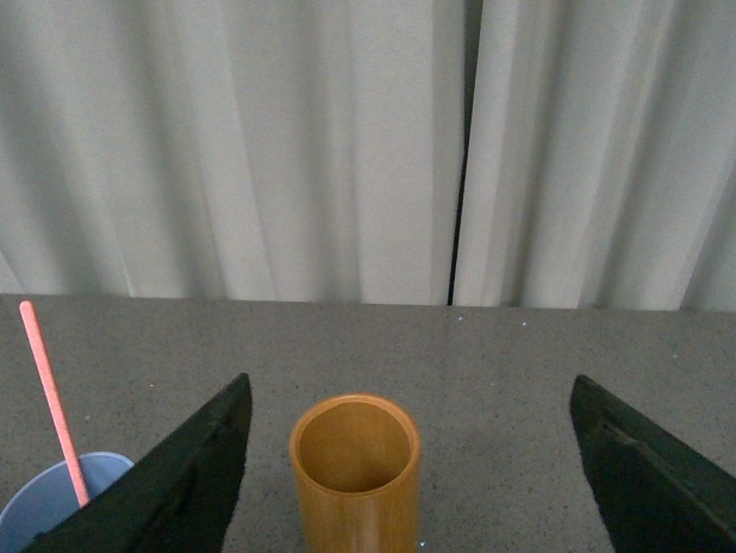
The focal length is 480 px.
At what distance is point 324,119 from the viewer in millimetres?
561

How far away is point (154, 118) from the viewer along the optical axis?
56.7cm

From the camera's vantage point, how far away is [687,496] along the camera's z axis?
6.8 centimetres

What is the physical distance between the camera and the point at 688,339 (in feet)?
1.897

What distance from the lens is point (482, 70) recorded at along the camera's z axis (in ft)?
1.644

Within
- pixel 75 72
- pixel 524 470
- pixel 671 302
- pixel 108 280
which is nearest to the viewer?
pixel 524 470

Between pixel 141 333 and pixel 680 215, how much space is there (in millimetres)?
690

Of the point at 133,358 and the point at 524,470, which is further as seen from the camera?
the point at 133,358

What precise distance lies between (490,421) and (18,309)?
645 millimetres

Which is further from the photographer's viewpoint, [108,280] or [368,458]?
[108,280]

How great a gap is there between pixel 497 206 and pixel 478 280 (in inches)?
4.15

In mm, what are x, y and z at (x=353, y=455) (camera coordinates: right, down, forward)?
(-11, 127, 334)

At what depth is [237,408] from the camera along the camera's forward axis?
89mm

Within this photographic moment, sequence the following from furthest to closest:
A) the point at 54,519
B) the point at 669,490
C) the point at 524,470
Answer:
the point at 524,470, the point at 54,519, the point at 669,490

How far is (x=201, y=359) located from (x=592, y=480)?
0.523 meters

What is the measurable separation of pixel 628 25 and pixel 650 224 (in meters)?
0.252

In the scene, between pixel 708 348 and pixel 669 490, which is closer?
pixel 669 490

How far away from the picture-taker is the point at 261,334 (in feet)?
1.946

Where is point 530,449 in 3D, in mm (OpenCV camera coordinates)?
(150, 160, 434)

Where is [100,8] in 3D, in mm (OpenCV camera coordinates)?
(-279, -279, 491)

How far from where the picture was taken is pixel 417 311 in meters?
0.634

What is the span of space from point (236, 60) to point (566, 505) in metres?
0.523

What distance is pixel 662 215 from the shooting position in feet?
1.951
